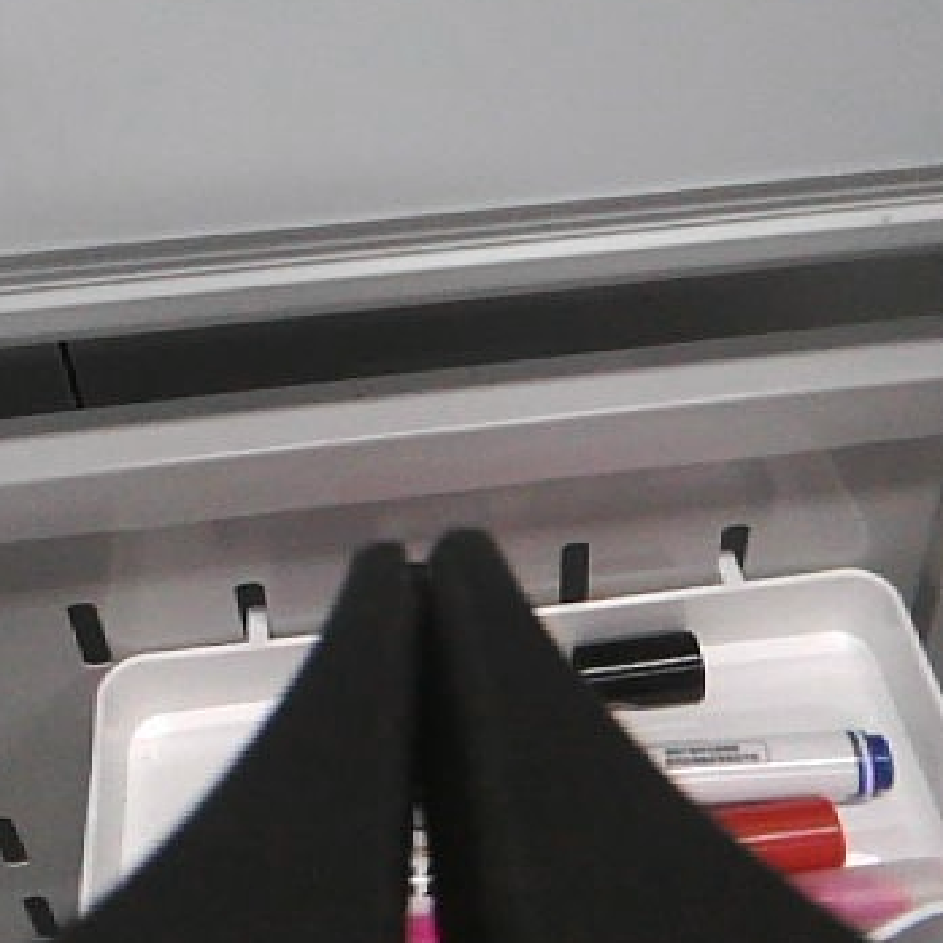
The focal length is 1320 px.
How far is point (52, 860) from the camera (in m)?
0.394
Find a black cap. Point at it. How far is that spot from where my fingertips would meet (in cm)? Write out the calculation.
Where the fingertips would meet: pixel (439, 636), depth: about 11.7 cm
Black cap: pixel (644, 671), depth: about 33.2 cm
Ahead = object depth - fingertip depth = 33.2 - 11.7 = 21.5 cm
Right of the fingertips: about 5.2 cm
Down from the fingertips: about 6.7 cm
Distance = sqrt(ahead^2 + right^2 + down^2) = sqrt(21.5^2 + 5.2^2 + 6.7^2) = 23.1 cm
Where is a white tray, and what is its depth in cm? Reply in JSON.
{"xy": [914, 663], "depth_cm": 31.7}
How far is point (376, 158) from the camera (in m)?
0.245
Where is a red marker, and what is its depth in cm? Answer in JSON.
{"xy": [771, 828], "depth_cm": 29.6}
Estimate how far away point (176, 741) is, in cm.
32.0
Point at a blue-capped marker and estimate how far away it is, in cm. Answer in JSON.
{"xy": [771, 760], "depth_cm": 30.8}
